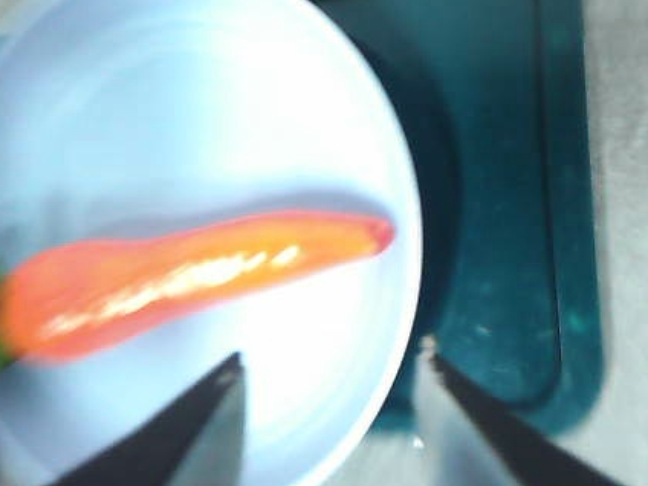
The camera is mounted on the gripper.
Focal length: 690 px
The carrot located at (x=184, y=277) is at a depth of 224 mm.
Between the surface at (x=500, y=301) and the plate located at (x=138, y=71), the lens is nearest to the surface at (x=500, y=301).
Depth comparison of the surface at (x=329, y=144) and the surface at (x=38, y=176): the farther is the surface at (x=38, y=176).
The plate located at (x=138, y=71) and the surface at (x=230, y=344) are 107 mm apart.
